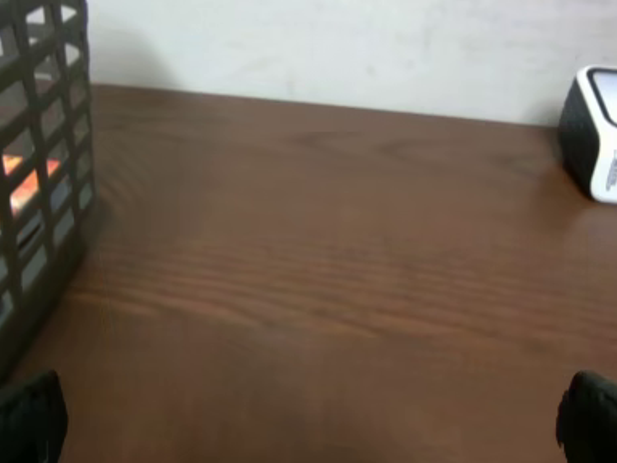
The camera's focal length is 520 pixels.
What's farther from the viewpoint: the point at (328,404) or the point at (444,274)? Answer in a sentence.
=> Of the point at (328,404) and the point at (444,274), the more distant from the viewpoint is the point at (444,274).
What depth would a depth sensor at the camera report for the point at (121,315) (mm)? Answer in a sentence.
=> From the lens, the point at (121,315) is about 318 mm away.
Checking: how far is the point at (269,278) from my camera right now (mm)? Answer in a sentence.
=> The range from the camera to the point at (269,278) is 354 mm.
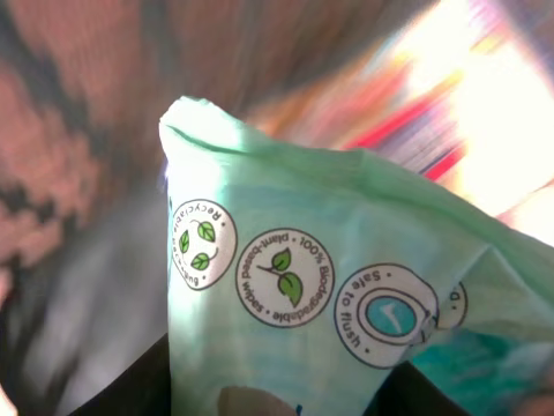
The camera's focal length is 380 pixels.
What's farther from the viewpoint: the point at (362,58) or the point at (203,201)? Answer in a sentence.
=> Of the point at (362,58) and the point at (203,201), the more distant from the viewpoint is the point at (362,58).
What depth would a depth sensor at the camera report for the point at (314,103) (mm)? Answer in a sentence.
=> From the lens, the point at (314,103) is about 219 mm away.
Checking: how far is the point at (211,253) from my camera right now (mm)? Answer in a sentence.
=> The range from the camera to the point at (211,253) is 68 mm.
